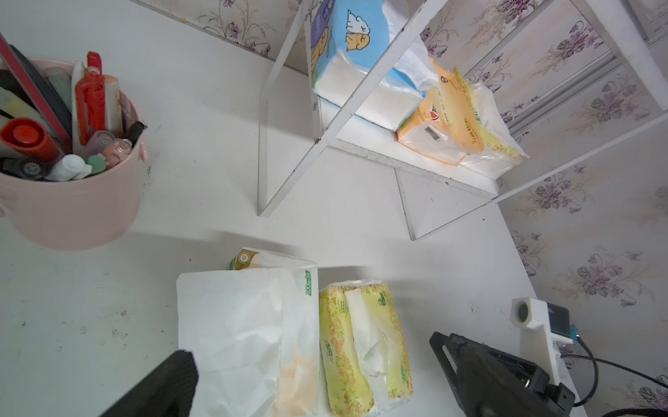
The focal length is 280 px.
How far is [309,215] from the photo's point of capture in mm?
401

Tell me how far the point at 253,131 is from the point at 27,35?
9.93 inches

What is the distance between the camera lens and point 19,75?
0.170m

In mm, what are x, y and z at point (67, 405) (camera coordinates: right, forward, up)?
(-199, 205, -138)

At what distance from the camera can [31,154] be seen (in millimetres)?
148

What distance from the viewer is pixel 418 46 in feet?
0.880

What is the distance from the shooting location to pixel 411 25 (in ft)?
0.521

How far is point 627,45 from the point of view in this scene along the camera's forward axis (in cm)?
19.5

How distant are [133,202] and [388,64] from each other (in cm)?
24.3

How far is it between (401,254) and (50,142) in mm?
435

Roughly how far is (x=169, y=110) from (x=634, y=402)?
99.3 cm

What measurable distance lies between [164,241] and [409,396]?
31.3cm

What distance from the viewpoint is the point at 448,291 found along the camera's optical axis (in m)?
0.501

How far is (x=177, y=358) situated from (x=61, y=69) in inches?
8.80

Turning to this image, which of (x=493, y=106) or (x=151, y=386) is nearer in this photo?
(x=151, y=386)

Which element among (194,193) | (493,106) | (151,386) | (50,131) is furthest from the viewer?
(493,106)

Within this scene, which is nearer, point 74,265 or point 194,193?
point 74,265

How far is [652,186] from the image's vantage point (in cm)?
60.0

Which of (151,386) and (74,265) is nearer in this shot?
(151,386)

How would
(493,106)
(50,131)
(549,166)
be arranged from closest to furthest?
(50,131) < (493,106) < (549,166)

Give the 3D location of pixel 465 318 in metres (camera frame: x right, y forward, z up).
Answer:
(0.231, 0.495, -0.182)

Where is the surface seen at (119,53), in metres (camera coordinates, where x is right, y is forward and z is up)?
(-0.271, 0.342, 0.184)

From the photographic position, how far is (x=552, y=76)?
0.692m
